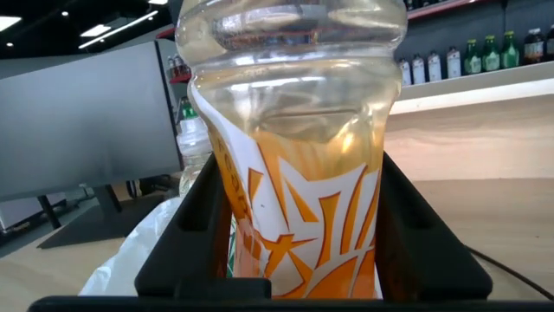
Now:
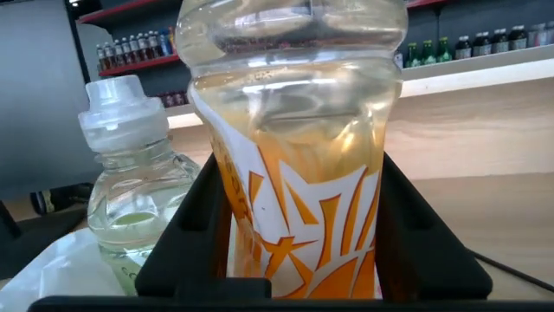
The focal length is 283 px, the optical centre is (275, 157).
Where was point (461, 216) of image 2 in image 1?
[458, 212]
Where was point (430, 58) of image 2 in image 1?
[492, 55]
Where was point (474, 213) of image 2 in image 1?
[470, 210]
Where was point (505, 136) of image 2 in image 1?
[513, 144]
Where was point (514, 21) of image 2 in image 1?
out of view
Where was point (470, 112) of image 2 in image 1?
[477, 122]
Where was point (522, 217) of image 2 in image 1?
[511, 215]
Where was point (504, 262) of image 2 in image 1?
[477, 248]
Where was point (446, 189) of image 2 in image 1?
[454, 189]
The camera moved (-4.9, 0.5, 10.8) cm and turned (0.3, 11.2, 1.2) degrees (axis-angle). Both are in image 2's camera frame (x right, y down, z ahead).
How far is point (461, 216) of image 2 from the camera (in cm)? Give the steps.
In image 1: (458, 212)
Lens distortion: small
Without the rotation = (458, 212) rotated by (-0.3, -11.2, -1.2) degrees = (389, 205)
Shift in x = 389 - 461 = -72 px
Pixels from centre = 389 - 275 = 114 px
Depth = (focal length · move right - pixels from centre · move ahead) / shift = (283 · (-4.9) - 114 · 10.8) / (-72) = (-1386.7 - 1231.2) / (-72) = -2617.9 / (-72) = 36.4 cm
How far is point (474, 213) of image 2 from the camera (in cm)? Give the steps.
In image 1: (470, 210)
Lens distortion: small
Without the rotation = (470, 210) rotated by (-0.3, -11.2, -1.2) degrees = (398, 203)
Shift in x = 398 - 474 = -76 px
Pixels from centre = 398 - 275 = 123 px
Depth = (focal length · move right - pixels from centre · move ahead) / shift = (283 · (-4.9) - 123 · 10.8) / (-76) = (-1386.7 - 1328.4) / (-76) = -2715.1 / (-76) = 35.7 cm
